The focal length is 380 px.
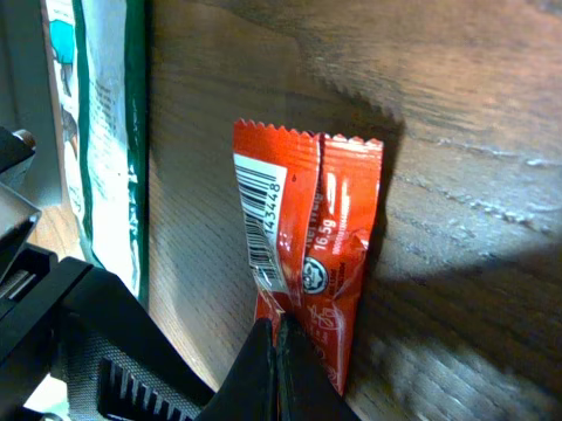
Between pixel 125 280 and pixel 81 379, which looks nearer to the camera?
pixel 81 379

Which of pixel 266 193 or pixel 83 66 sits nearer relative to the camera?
pixel 266 193

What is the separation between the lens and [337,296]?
0.081 metres

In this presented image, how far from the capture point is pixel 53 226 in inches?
18.22

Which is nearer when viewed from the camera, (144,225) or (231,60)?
(231,60)

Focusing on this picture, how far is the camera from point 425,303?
6.8cm

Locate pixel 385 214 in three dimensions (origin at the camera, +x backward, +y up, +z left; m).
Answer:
(-0.071, -0.001, -0.020)

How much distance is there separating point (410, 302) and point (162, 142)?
0.116 meters

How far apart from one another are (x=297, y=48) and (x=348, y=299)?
0.180 feet

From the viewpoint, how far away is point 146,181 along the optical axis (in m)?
0.171

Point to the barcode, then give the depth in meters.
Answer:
(266,222), 0.089 meters

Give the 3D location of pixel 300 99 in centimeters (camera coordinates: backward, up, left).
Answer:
(-8.4, 2.5, -0.4)

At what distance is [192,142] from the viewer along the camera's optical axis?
0.129 metres

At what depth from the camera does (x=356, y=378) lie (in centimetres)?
8.6

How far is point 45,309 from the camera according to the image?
10.8 centimetres

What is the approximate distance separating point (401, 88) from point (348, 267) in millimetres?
36

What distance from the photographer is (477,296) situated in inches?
2.38

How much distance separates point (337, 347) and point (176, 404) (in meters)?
0.064
